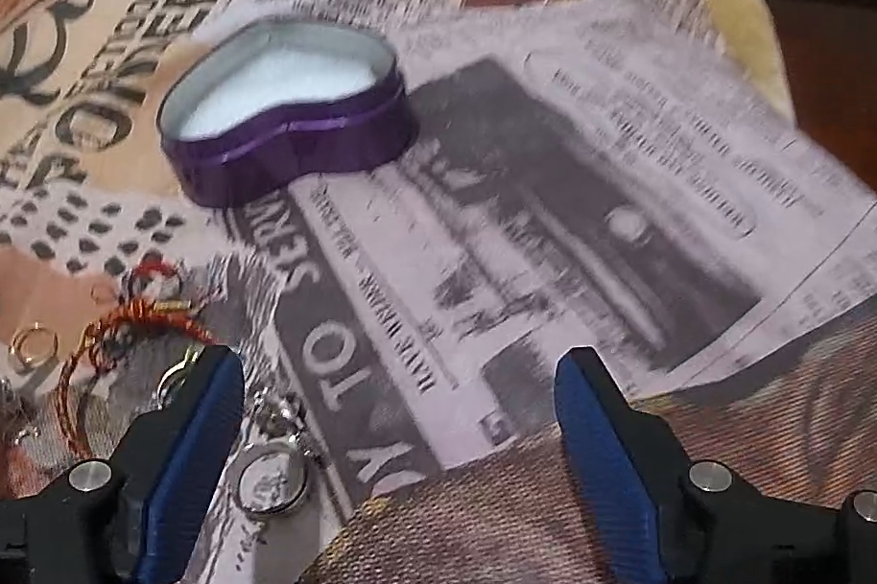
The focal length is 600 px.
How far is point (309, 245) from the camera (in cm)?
19.8
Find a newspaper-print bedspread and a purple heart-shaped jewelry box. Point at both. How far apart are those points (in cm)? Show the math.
Newspaper-print bedspread: pixel (595, 181), depth ≈ 20.2 cm
Purple heart-shaped jewelry box: pixel (227, 134), depth ≈ 20.8 cm
Difference across the image ≈ 13.3 cm
Depth difference = 20.8 - 20.2 = 0.6 cm
Straight-line distance = √(difference across the image² + depth difference²) = √(13.3² + 0.6²) = 13.3 cm
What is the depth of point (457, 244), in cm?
19.0
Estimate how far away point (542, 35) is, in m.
0.282
